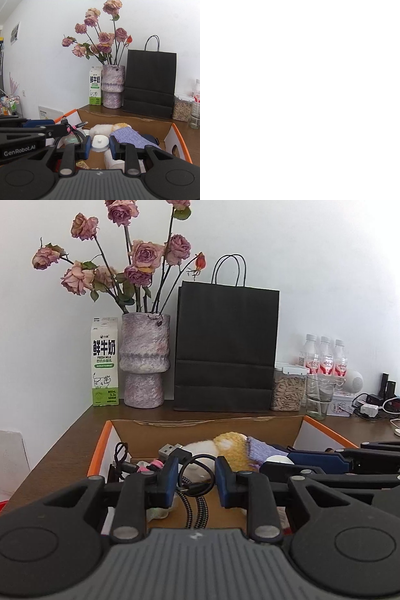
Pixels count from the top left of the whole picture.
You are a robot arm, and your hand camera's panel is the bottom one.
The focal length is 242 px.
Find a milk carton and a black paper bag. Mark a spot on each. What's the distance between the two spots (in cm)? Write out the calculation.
Milk carton: at (105, 362), depth ≈ 58.4 cm
Black paper bag: at (226, 348), depth ≈ 58.8 cm
Offset across the image ≈ 31.0 cm
Depth offset = 58.8 − 58.4 = 0.4 cm
Distance = √(offset across the image² + depth offset²) = √(31.0² + 0.4²) = 31.0 cm
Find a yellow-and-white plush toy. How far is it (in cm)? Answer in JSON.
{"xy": [228, 445], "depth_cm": 31.5}
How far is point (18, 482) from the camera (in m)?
0.767
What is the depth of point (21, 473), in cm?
75.6
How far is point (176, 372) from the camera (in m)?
0.590
